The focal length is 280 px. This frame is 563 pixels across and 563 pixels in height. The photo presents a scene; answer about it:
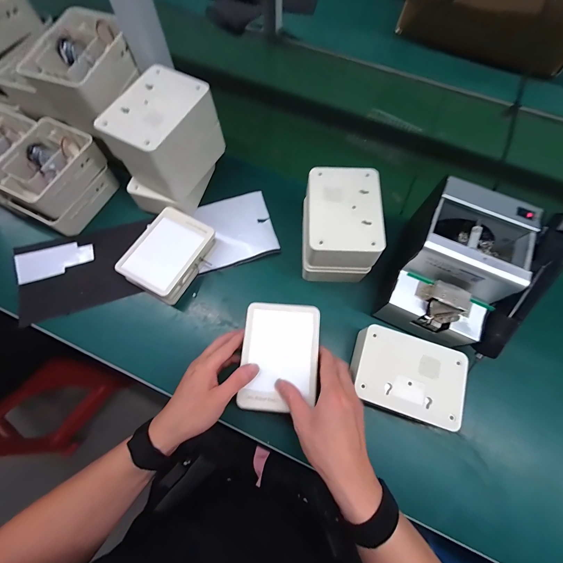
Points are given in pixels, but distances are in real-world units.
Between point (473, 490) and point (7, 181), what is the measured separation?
0.819 meters

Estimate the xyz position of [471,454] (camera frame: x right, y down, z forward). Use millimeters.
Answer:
(261, 237, 380)

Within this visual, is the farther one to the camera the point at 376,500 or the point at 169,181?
the point at 169,181

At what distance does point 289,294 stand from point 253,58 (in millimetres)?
637

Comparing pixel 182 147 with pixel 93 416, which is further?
pixel 93 416

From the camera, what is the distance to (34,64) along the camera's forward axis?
0.374 metres

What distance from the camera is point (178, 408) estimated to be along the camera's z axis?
0.320m

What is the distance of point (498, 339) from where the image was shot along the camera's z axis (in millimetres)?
368

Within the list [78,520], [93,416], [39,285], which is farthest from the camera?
[93,416]

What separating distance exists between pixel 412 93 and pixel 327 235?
50.1 cm

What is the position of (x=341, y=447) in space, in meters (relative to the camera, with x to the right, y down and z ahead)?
(0.062, 0.173, 0.288)

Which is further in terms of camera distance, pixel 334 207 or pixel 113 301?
pixel 113 301

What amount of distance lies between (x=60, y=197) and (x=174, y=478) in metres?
0.444

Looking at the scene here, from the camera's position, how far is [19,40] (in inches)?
18.15

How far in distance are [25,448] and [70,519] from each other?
764 millimetres

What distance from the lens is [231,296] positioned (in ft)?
1.503

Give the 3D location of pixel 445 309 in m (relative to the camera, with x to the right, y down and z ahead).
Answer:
(0.216, 0.037, 0.364)

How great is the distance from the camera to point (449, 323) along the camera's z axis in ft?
1.210

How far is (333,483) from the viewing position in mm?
274

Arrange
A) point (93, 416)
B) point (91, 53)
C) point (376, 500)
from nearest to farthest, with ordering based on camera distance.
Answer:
point (376, 500)
point (91, 53)
point (93, 416)

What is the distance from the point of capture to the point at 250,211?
1.675ft

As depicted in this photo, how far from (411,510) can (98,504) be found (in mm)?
371

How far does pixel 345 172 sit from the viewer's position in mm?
415
